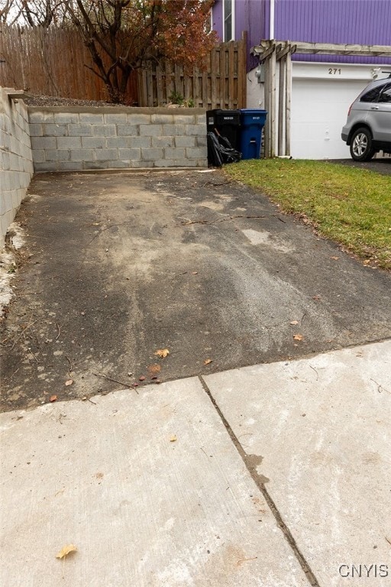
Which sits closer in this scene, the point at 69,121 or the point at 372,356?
the point at 372,356

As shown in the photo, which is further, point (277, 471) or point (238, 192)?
point (238, 192)

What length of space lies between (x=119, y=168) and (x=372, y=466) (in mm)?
8376

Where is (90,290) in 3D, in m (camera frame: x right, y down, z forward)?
(-1.00, -0.03, 4.14)

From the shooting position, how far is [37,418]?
2.63 metres

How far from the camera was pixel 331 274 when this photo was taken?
4613 millimetres

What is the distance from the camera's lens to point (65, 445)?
7.89 feet

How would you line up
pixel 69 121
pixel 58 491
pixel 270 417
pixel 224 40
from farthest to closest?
pixel 224 40 > pixel 69 121 > pixel 270 417 > pixel 58 491

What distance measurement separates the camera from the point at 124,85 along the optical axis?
450 inches

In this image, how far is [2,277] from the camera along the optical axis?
4.20m

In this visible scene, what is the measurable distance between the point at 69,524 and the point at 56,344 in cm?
163

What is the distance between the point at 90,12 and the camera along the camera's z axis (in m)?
11.7

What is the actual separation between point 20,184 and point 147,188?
223 centimetres

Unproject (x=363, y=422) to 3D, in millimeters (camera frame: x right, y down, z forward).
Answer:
(993, 758, 2562)

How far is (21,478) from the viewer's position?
2.19 metres

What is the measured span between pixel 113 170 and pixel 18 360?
6.91m

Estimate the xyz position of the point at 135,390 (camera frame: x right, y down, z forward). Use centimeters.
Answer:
(-40, 64, 288)

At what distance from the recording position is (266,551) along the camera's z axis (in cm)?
181

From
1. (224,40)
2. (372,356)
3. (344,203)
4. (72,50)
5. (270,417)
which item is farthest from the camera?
(224,40)

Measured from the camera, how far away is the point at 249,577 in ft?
5.59

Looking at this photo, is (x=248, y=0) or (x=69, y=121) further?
(x=248, y=0)

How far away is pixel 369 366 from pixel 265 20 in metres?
11.9

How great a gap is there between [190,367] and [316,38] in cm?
1260
